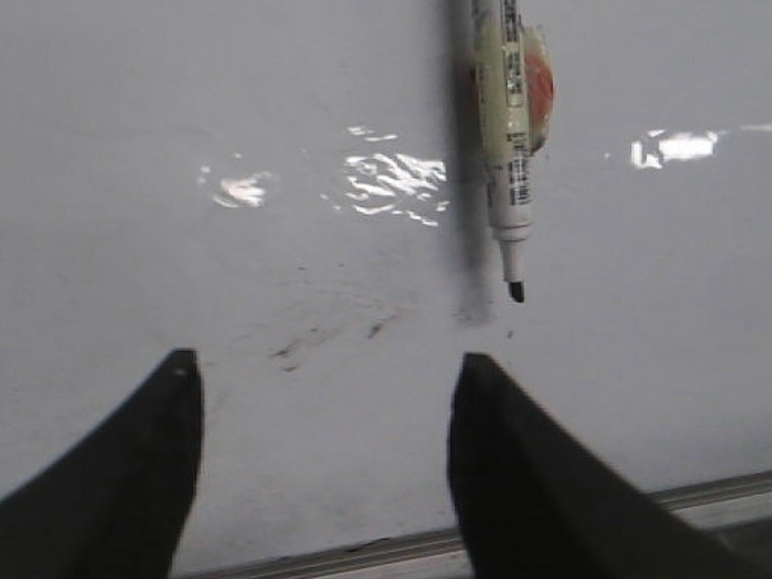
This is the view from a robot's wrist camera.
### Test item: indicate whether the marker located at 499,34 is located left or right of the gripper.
Relative to the gripper, the marker located at 499,34 is on the right.

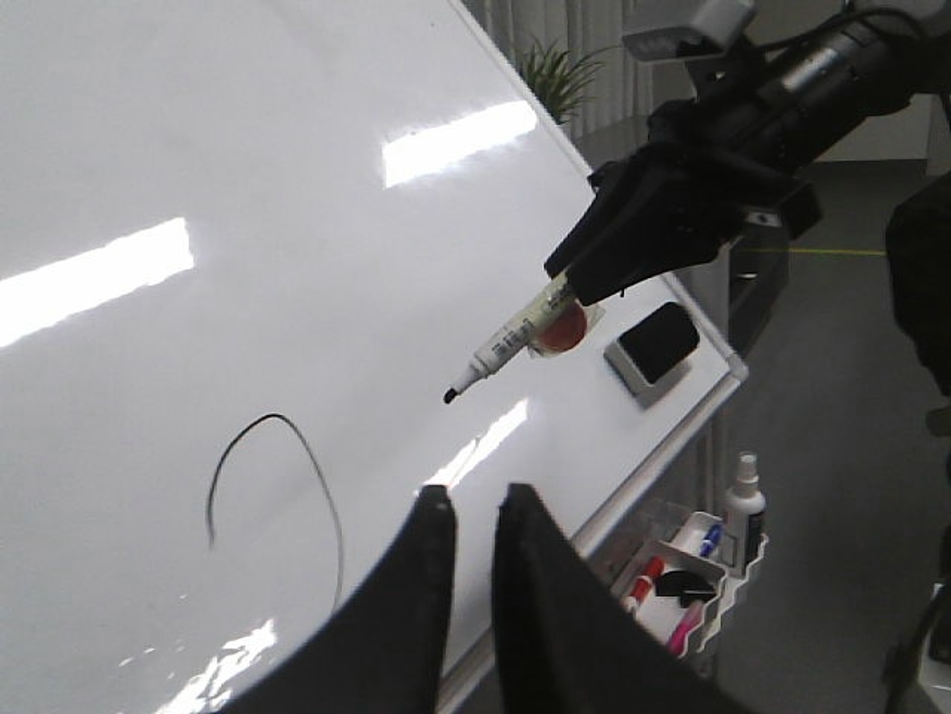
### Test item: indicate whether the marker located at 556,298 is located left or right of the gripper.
Relative to the gripper, the marker located at 556,298 is on the right.

